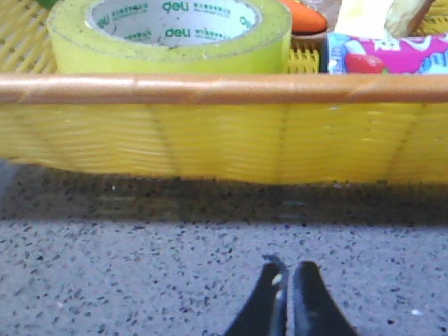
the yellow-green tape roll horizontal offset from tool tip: 8 cm to the left
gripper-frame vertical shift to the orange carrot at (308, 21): 6 cm up
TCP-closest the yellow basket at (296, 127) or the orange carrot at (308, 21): The yellow basket
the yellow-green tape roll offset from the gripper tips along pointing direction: 17 cm
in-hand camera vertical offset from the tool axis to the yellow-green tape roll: 6 cm up
